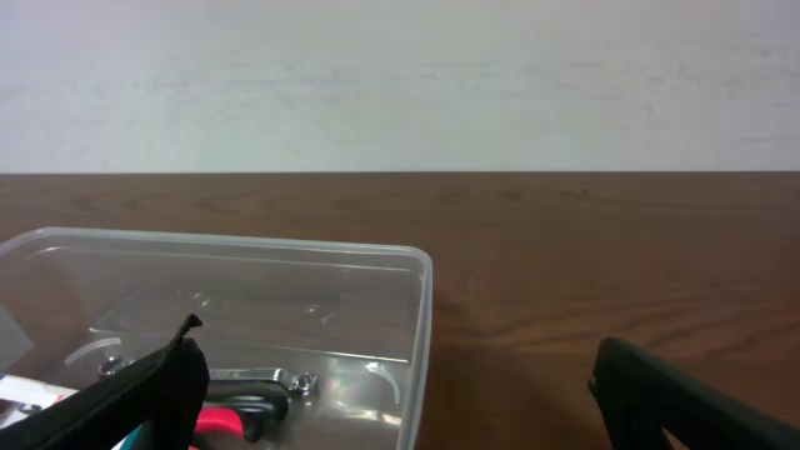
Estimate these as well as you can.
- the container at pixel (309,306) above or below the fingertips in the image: above
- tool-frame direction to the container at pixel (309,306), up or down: down
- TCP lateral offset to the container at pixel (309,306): 7 centimeters left
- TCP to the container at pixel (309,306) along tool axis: 18 centimeters
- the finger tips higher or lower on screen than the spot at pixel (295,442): higher
